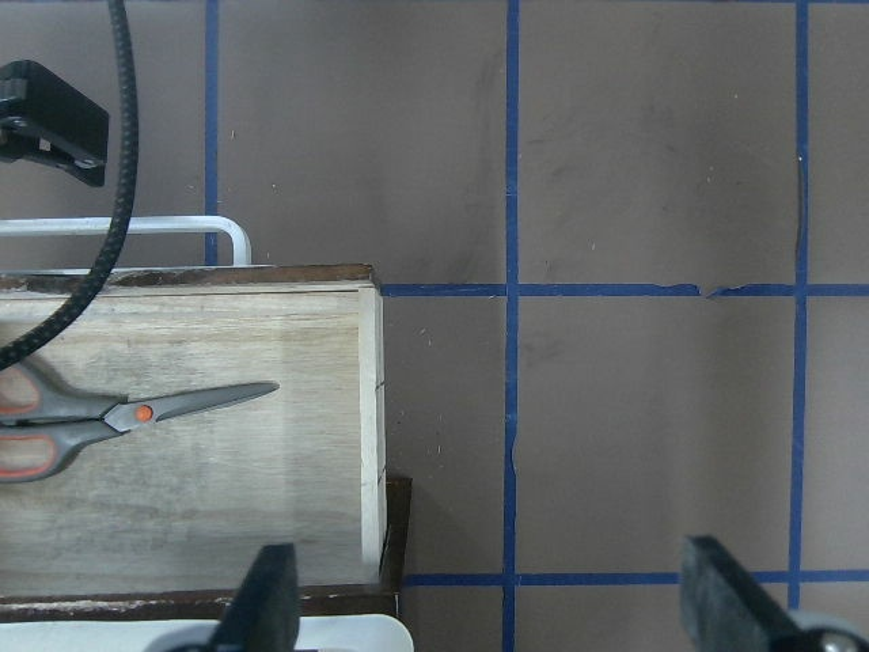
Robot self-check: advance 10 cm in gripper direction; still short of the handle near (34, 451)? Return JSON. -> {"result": true}
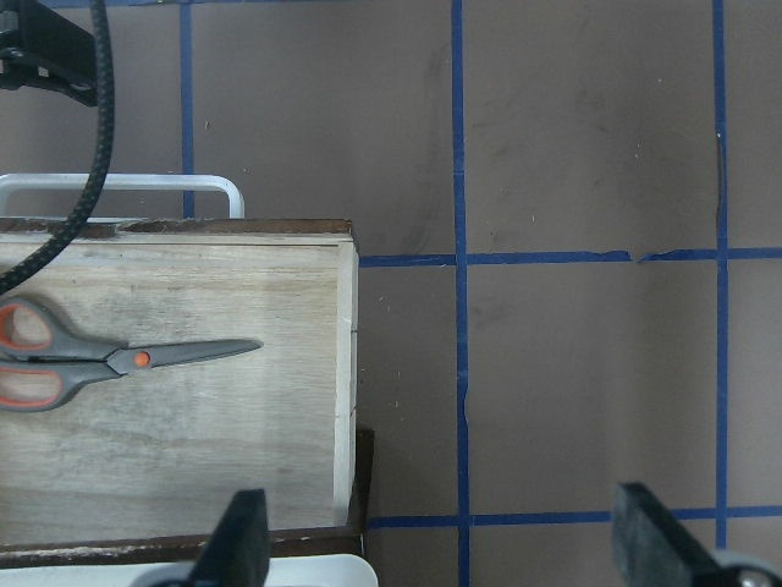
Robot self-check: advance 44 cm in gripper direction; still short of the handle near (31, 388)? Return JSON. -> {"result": false}
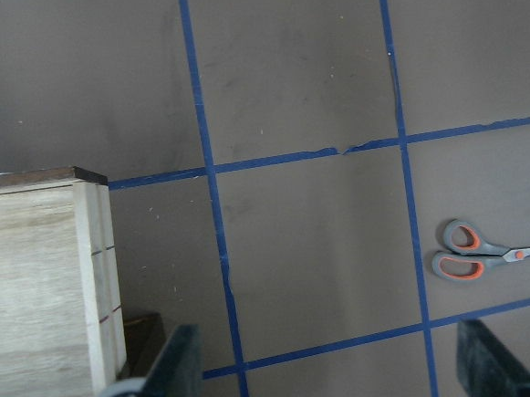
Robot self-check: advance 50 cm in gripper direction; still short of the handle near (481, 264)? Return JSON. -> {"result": false}
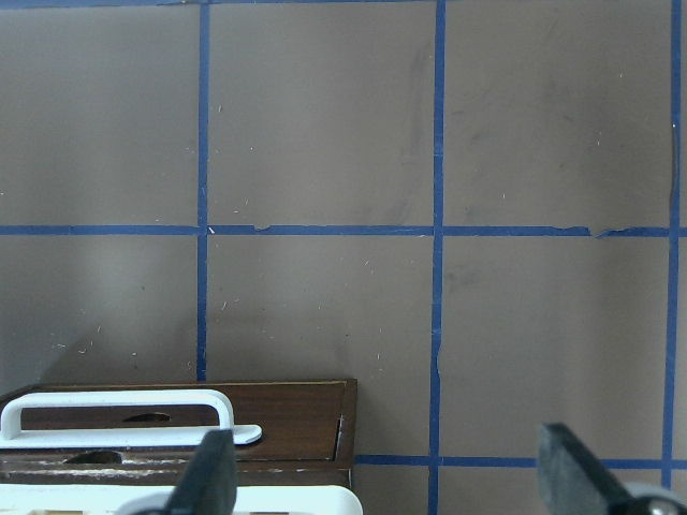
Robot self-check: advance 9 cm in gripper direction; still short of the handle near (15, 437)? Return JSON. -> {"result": true}
